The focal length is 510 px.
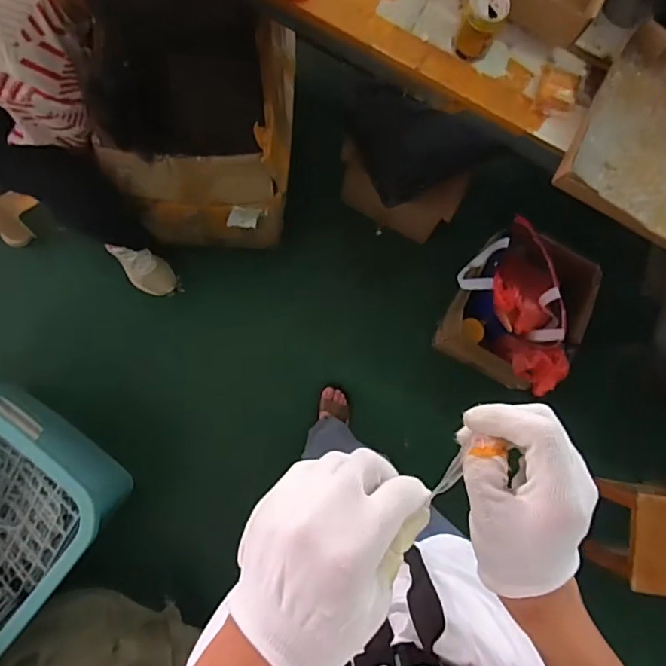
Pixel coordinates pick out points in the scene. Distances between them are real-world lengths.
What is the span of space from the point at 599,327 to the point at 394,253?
0.598m

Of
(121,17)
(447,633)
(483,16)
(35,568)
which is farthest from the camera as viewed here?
(35,568)

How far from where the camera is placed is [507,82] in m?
0.790

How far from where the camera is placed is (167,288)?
1.361 metres

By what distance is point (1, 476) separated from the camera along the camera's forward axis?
3.525 feet

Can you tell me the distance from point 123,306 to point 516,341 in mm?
1032

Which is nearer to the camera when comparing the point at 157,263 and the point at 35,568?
the point at 35,568

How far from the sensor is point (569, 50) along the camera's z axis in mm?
788

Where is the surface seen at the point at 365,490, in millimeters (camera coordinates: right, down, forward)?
(18, 84, 269)

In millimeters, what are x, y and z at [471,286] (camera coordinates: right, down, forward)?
(323, -108, 1168)

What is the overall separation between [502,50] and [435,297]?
66.2cm

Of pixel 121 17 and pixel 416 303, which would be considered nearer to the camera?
pixel 121 17

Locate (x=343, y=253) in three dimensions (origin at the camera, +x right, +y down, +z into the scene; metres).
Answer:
(0.031, -0.215, 1.372)

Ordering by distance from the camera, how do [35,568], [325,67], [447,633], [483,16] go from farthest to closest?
1. [325,67]
2. [35,568]
3. [483,16]
4. [447,633]

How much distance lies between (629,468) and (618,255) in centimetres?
58.7

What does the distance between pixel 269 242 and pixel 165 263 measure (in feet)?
0.966

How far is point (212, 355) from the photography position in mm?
1364

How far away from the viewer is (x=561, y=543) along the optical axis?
281 mm

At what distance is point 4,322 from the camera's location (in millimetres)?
1395

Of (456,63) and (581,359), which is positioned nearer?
(456,63)

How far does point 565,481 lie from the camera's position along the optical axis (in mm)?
275

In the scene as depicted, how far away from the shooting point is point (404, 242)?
1.373m

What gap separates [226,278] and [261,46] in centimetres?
57.6
